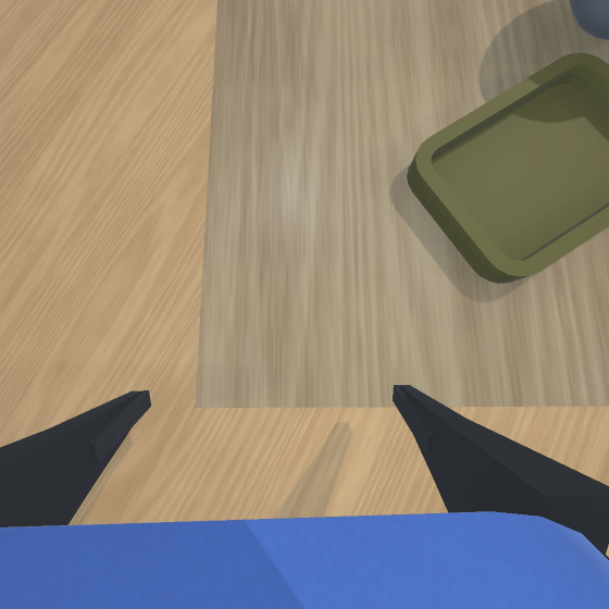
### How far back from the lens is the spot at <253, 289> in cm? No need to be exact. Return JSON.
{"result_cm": 13}

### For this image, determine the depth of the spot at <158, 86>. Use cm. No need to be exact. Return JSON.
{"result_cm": 15}

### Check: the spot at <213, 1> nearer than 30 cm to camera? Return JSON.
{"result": true}

